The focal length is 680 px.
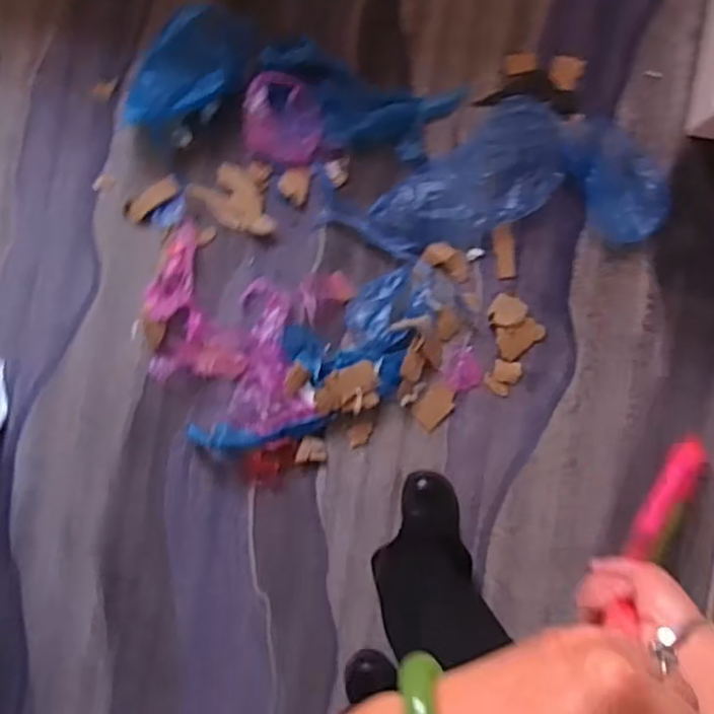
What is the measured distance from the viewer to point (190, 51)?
1179mm

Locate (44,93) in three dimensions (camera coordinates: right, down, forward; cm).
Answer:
(-58.5, -49.2, 128.0)

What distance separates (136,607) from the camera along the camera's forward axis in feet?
4.046

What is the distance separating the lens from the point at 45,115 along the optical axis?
127.9 cm

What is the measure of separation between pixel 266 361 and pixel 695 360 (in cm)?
74.7

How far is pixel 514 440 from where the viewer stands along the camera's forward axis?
1.215m

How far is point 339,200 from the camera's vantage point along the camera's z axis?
123.8 centimetres

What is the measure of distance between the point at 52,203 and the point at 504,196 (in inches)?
32.73

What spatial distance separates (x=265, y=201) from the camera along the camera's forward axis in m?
1.240

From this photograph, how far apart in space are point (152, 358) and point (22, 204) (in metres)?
0.387

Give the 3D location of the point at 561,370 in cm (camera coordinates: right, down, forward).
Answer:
(35.8, 2.4, 119.9)

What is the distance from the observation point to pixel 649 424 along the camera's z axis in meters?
1.177

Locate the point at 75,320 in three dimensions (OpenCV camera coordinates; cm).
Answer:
(-52.3, -6.7, 127.2)

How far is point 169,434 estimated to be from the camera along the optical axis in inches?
49.38

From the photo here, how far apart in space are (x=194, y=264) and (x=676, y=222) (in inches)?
33.50

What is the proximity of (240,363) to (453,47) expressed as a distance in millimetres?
682

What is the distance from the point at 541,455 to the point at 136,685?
82.3 cm

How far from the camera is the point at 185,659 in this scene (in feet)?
3.986
